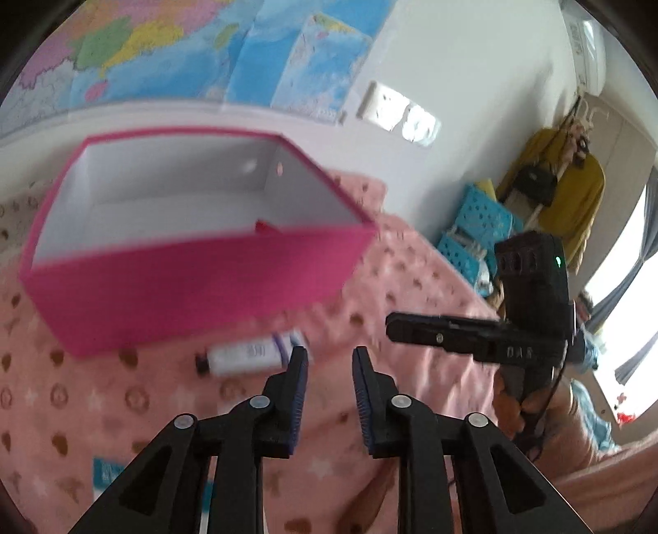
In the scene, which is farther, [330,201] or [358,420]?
[330,201]

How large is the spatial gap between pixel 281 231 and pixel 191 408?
0.147 m

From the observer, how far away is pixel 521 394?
0.523 ft

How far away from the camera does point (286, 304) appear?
0.803ft

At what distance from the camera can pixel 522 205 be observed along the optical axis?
2.919 ft

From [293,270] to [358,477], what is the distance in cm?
17.9

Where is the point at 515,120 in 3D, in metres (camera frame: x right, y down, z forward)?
(0.729, -0.663, 0.624)

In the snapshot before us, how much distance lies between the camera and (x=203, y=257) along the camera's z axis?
0.142 m

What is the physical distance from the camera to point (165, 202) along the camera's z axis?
0.287m

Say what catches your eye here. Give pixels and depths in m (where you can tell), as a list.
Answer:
- yellow coat [568,193]
- blue label [107,474]
- open pink box [198,271]: 0.148 m

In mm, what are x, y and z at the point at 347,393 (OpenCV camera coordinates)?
(16, 93, 212)

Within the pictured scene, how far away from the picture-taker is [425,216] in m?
0.787

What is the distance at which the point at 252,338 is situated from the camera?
0.719ft

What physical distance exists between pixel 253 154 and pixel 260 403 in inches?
14.24

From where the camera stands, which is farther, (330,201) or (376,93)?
(376,93)

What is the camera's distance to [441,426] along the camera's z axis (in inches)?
2.65

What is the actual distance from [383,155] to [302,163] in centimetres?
28.9

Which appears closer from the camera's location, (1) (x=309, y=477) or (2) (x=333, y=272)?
(1) (x=309, y=477)
